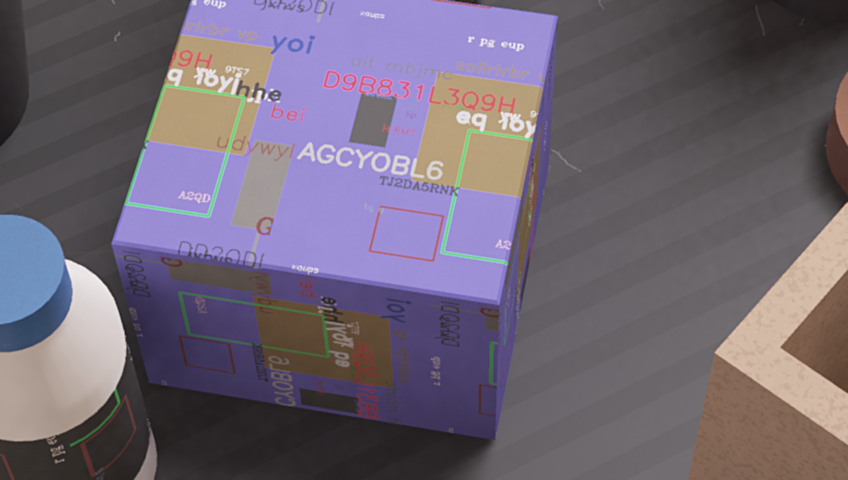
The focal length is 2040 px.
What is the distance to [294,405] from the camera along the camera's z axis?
1.854 feet

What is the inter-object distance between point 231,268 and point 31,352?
0.187 feet

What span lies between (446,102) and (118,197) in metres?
0.125

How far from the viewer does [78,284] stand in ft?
1.607

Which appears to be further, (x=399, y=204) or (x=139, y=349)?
(x=139, y=349)

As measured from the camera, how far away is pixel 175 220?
0.512 meters

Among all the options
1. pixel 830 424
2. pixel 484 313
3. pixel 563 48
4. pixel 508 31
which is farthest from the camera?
pixel 563 48

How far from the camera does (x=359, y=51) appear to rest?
1.771 ft

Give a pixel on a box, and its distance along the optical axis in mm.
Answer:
[342,206], 513 mm

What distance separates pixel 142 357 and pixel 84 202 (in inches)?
2.67

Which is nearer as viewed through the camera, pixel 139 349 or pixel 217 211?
pixel 217 211

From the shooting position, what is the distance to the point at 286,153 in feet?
1.714

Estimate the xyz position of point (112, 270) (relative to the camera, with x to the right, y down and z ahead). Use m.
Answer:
(-0.091, 0.009, 0.592)

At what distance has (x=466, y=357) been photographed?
0.523m

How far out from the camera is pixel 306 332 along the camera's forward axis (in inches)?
20.80

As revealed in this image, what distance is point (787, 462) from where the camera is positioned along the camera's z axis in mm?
389

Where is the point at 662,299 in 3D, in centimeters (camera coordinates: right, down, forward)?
(6.8, 1.7, 58.3)

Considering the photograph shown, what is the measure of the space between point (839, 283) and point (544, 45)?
16.8 cm
